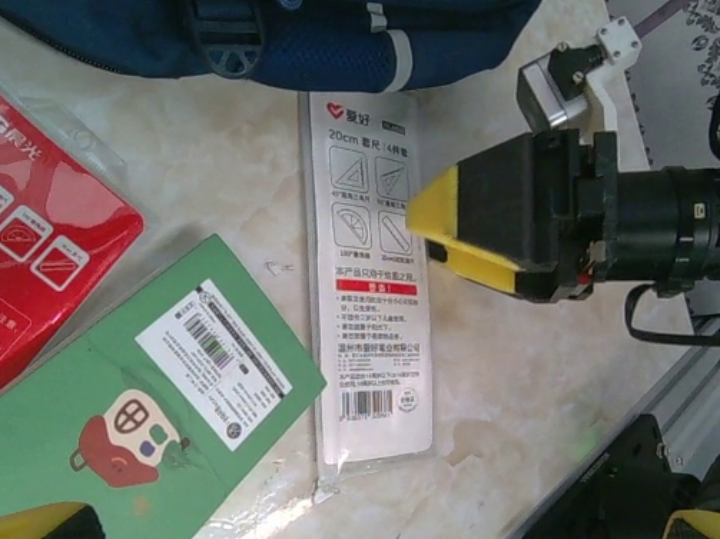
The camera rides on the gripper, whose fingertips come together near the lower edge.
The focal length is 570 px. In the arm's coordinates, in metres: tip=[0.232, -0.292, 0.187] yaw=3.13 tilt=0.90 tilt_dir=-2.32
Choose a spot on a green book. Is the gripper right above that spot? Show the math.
Green book: pixel (115, 426)
Where the gripper would land: (116, 471)
Offset right in the image ≈ -0.002 m
Offset up in the image ≈ 0.017 m
Image right, in the arm's axes = (cos(yaw), sin(yaw)) = (cos(3.13), sin(3.13)) = (-1.000, 0.012)
Image up, in the arm's axes = (-sin(yaw), cos(yaw)) = (-0.012, -1.000)
Move = offset right * image right + offset up * image up = -0.002 * (-1.000, 0.012) + 0.017 * (-0.012, -1.000) = (0.002, -0.017) m
New position = tip + move = (0.232, -0.292) + (0.002, -0.017) = (0.234, -0.309) m
Length of the move = sqrt(0.002^2 + (-0.017)^2) = 0.017 m
Lined up (within 0.02 m)? 0.017 < 0.02, so yes
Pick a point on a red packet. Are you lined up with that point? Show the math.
Red packet: pixel (7, 228)
Where the gripper would land: (116, 471)
Offset right in the image ≈ -0.043 m
Offset up in the image ≈ 0.089 m
Image right, in the arm's axes = (cos(yaw), sin(yaw)) = (cos(3.13), sin(3.13)) = (-1.000, 0.012)
Image up, in the arm's axes = (-sin(yaw), cos(yaw)) = (-0.012, -1.000)
Move = offset right * image right + offset up * image up = -0.043 * (-1.000, 0.012) + 0.089 * (-0.012, -1.000) = (0.042, -0.090) m
New position = tip + move = (0.232, -0.292) + (0.042, -0.090) = (0.274, -0.382) m
Length of the move = sqrt(0.042^2 + (-0.090)^2) = 0.099 m
Lined up (within 0.02 m)? 0.099 >= 0.02, so no
